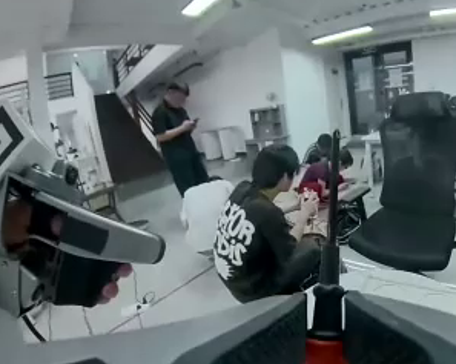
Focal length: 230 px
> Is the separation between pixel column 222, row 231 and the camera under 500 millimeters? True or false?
False.
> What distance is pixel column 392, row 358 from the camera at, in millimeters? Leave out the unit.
53
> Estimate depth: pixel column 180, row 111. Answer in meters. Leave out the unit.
2.465
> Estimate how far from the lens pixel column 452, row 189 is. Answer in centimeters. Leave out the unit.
78.6
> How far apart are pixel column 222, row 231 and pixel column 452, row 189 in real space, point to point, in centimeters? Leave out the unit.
120.1
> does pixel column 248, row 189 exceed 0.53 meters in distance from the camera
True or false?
True.
